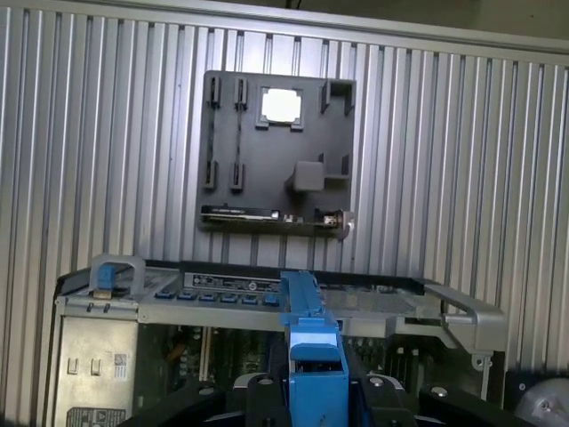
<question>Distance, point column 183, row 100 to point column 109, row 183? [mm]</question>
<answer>150</answer>
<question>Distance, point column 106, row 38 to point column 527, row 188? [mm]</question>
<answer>627</answer>
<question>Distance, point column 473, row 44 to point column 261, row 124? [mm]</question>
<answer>333</answer>
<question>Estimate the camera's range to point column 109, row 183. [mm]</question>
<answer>470</answer>
